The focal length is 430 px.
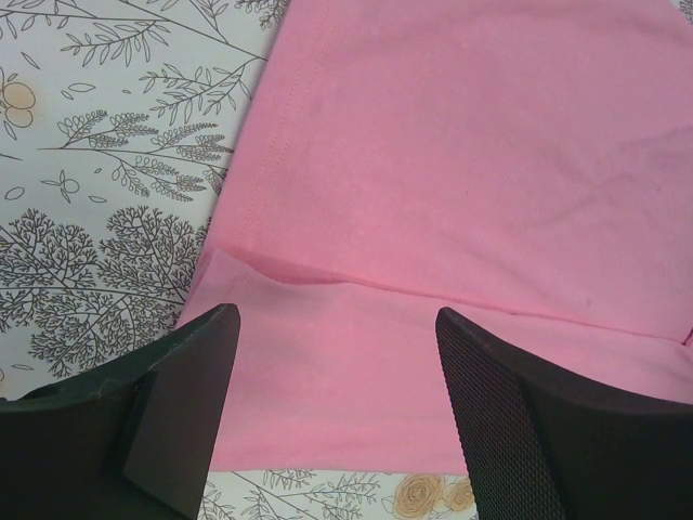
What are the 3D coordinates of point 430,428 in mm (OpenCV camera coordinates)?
(60, 107, 276)

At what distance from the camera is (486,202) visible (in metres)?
0.253

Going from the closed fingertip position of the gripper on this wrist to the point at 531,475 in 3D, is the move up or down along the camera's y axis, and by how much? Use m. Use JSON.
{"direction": "down", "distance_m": 0.020}

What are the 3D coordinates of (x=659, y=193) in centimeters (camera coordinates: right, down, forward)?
(23.8, -5.2, 31.0)

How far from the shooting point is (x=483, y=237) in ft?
0.845

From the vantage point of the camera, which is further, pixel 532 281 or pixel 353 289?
pixel 532 281

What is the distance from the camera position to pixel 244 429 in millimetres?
225

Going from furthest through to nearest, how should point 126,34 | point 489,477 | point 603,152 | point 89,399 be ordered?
point 603,152
point 126,34
point 489,477
point 89,399

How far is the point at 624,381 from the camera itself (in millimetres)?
343

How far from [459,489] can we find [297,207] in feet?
0.767

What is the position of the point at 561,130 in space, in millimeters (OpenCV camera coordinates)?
(139, -83, 262)

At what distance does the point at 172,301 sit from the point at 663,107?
342 mm

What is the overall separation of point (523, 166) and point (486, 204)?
34mm

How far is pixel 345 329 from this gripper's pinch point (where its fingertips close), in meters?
0.089

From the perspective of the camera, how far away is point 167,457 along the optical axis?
0.296 feet

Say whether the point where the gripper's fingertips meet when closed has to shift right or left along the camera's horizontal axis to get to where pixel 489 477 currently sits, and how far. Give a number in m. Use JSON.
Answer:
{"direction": "right", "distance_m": 0.036}

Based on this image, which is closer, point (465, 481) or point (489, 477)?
point (489, 477)

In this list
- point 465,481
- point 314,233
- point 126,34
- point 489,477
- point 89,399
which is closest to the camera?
point 89,399

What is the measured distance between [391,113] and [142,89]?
0.385 ft

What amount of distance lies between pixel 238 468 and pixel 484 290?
0.178 meters

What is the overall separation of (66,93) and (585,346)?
0.352 meters

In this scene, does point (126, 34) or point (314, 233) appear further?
point (314, 233)

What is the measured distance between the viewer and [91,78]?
16.8 cm

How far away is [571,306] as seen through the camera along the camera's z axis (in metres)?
0.300

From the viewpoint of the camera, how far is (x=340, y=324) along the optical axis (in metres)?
0.234

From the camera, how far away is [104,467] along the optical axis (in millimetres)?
67

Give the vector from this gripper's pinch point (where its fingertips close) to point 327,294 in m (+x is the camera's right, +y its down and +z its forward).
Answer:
(-0.004, -0.002, 0.077)
